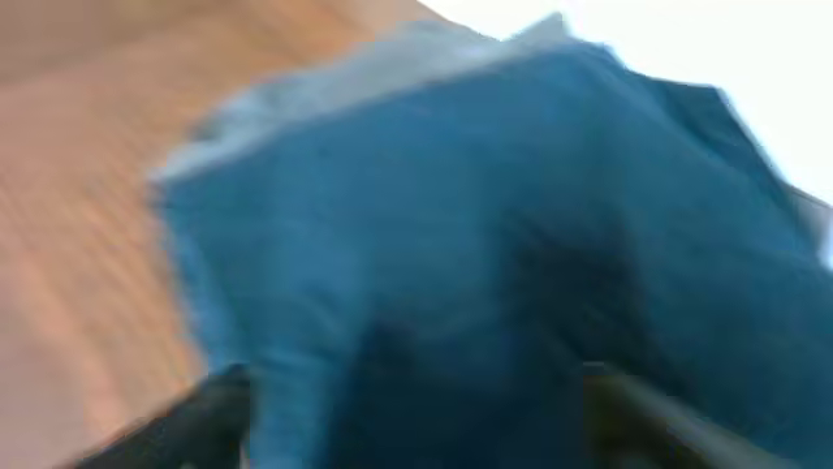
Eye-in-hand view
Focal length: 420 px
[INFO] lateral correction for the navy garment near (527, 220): Right
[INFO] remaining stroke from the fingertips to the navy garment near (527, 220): 0.117 meters
